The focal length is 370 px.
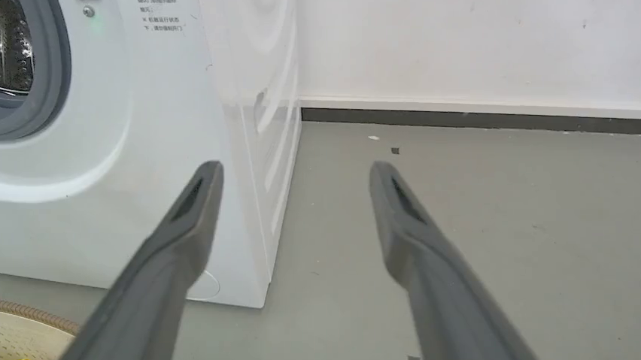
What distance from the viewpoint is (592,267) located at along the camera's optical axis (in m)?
0.64

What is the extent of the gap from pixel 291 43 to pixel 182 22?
455mm

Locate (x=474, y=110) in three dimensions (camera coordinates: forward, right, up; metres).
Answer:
(0.864, 0.350, 0.159)

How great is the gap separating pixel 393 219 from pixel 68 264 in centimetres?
60.2

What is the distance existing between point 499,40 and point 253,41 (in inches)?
22.80

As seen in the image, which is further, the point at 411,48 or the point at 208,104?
the point at 411,48

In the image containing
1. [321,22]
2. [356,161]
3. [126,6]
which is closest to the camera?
[126,6]

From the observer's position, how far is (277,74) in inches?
21.96

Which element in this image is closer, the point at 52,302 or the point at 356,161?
the point at 52,302

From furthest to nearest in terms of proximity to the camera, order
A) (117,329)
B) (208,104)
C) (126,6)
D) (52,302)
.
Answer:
(52,302) > (208,104) > (126,6) > (117,329)

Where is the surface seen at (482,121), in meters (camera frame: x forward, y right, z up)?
(0.885, 0.377, 0.138)

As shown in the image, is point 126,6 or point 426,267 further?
point 126,6

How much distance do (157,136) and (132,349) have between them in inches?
12.12

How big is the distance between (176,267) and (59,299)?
26.59 inches

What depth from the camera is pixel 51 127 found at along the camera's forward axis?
1.212 feet

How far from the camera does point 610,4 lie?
2.282ft

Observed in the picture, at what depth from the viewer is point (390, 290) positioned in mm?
615

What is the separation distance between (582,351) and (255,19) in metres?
0.62

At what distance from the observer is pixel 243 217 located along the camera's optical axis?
41.2 centimetres

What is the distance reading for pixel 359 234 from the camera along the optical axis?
0.69m

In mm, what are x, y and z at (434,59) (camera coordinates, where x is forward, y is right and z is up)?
(797, 244, 259)

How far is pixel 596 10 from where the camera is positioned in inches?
27.80

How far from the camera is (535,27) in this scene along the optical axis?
736mm
